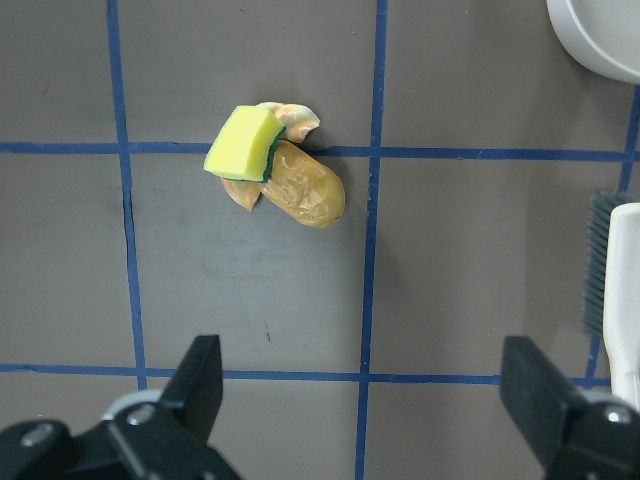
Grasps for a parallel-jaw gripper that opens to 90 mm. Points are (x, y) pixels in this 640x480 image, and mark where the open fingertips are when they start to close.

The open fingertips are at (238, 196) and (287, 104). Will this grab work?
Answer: Yes

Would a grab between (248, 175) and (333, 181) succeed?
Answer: No

